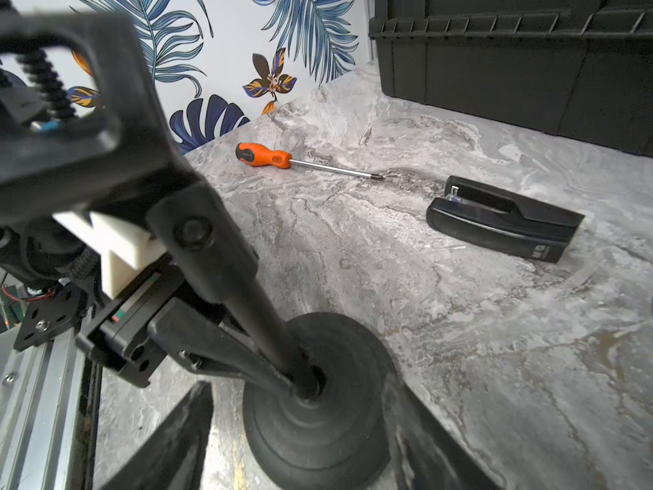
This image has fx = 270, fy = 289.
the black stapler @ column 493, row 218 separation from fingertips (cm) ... 22
